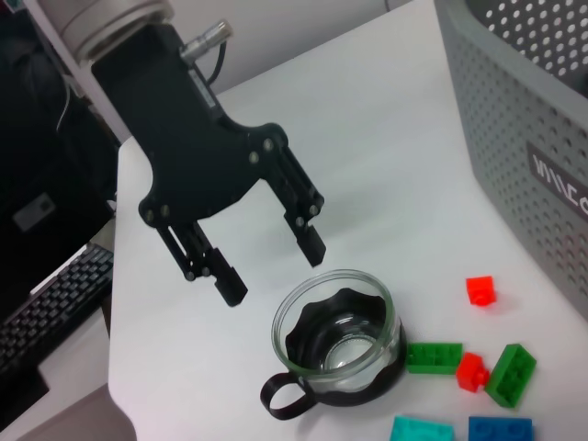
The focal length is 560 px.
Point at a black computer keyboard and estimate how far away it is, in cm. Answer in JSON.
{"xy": [70, 298], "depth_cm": 82.0}
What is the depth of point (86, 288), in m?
0.823
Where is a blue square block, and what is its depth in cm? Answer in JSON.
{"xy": [484, 427], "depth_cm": 28.8}
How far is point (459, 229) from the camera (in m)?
0.404
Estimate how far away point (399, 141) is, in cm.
50.7
